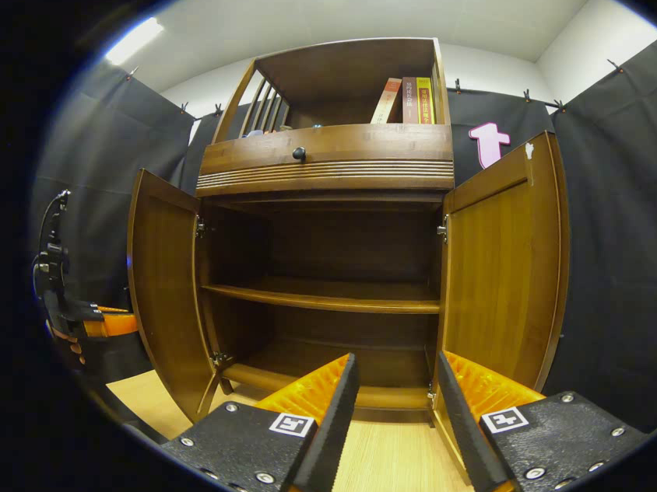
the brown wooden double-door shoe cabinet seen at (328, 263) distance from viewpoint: 875 millimetres.
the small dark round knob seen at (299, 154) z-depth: 448 millimetres.
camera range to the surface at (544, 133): 114 millimetres.
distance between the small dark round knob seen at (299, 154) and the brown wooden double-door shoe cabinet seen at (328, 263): 508 millimetres.
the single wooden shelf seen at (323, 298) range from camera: 540 millimetres.
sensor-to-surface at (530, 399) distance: 59 millimetres.
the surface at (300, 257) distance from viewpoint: 908 millimetres.
